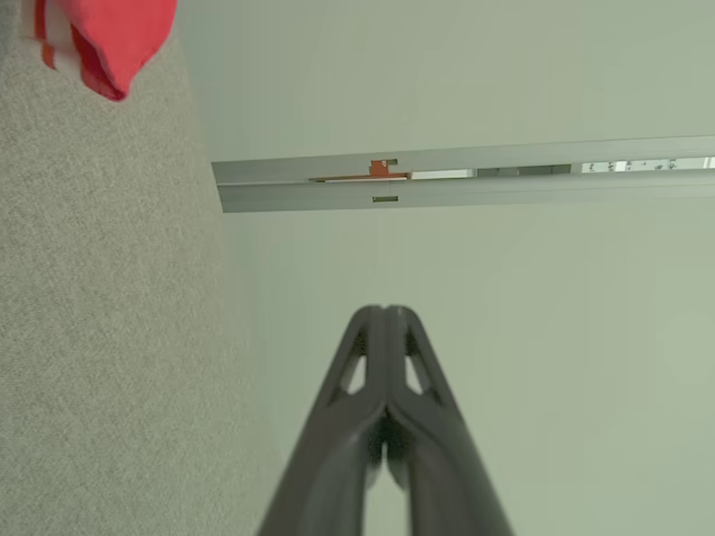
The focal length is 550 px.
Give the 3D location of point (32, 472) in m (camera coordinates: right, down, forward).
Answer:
(-0.123, 0.077, 0.202)

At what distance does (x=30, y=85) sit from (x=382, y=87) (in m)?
0.508

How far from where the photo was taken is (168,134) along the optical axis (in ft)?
1.069

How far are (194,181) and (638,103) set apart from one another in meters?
0.547

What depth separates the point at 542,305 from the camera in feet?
2.636

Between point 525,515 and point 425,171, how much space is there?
717 mm

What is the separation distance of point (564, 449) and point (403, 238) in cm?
49.9

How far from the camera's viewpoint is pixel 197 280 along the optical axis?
0.352 meters

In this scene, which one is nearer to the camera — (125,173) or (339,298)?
(125,173)

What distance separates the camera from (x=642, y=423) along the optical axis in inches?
35.33

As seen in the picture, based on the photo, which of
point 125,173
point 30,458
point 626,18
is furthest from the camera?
point 626,18

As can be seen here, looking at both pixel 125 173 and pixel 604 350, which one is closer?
pixel 125 173

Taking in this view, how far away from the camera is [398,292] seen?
0.813m

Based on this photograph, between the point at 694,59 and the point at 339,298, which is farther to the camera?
the point at 339,298

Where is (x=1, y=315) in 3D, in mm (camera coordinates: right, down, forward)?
(-125, 17, 192)

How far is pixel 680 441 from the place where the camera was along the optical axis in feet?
2.987

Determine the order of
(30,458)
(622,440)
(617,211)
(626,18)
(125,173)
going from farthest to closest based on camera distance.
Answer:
(622,440), (617,211), (626,18), (125,173), (30,458)

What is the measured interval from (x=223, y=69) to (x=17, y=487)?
1.908 ft

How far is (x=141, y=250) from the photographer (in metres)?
0.286

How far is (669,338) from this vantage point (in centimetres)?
81.0

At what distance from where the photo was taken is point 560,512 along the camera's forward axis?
3.352 feet

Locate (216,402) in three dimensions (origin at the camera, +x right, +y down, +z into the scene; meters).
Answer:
(-0.098, 0.094, 0.379)

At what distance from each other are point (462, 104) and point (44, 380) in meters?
0.579
